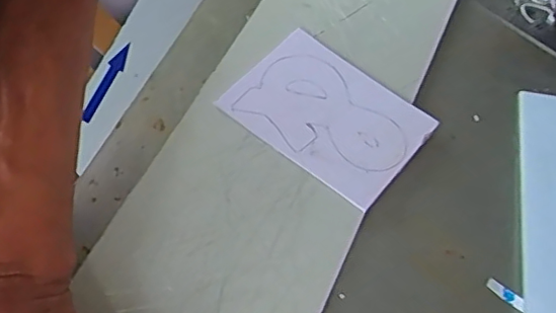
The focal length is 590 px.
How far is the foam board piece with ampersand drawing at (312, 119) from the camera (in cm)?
41.1
